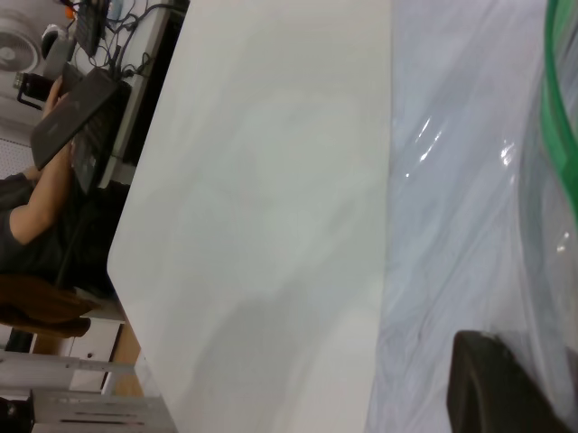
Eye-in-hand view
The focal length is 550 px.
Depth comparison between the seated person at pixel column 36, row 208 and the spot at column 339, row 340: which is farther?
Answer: The seated person at pixel column 36, row 208
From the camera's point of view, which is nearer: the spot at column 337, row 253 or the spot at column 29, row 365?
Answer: The spot at column 337, row 253
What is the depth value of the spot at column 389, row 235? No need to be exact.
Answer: 13 in
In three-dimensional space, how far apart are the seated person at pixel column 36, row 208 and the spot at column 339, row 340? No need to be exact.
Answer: 62 in
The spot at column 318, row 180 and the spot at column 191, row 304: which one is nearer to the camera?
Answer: The spot at column 318, row 180
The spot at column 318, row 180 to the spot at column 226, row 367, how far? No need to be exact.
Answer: 7 in
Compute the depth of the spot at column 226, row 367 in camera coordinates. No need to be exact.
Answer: 18 in
